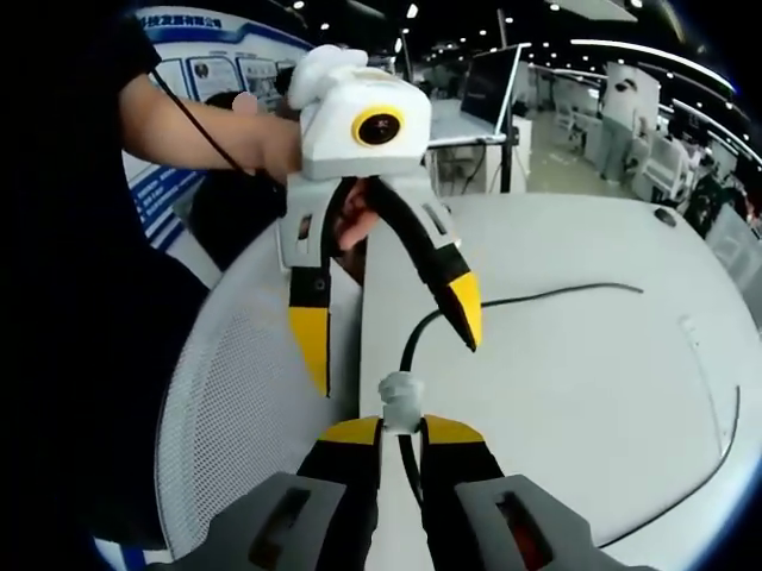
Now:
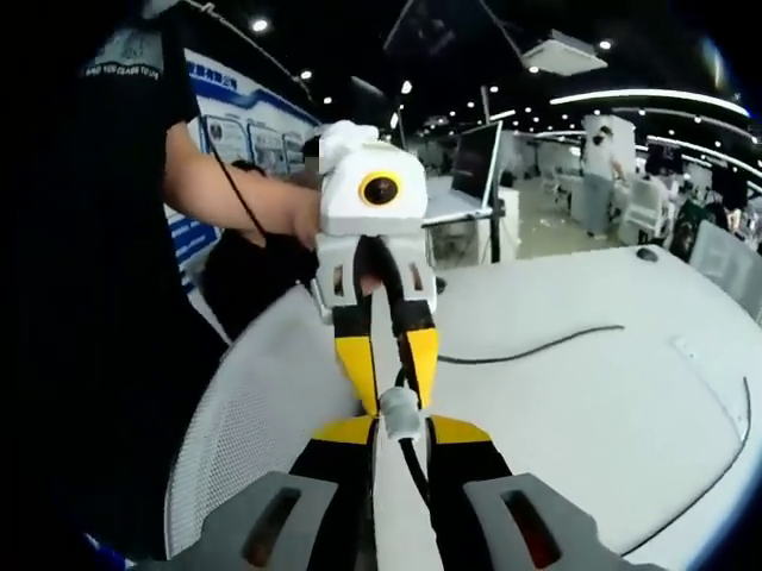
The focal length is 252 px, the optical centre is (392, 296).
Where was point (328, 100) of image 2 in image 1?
[325, 26]
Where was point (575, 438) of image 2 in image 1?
[576, 404]
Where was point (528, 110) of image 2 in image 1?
[545, 44]
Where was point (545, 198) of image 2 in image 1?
[559, 133]
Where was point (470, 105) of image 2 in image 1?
[483, 33]
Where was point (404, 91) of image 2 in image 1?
[409, 15]
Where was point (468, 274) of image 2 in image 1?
[475, 202]
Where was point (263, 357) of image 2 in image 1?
[247, 304]
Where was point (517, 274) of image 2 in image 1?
[528, 208]
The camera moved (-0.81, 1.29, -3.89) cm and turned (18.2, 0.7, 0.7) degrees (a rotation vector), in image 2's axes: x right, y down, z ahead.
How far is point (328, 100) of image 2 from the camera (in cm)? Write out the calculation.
Match in image 1: (325, 26)
Lens distortion: too large to triangulate
Depth ≈ 298.8 cm
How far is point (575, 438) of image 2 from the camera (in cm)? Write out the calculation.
Match in image 1: (576, 404)
Lens distortion: too large to triangulate
Depth ≈ 20.8 cm
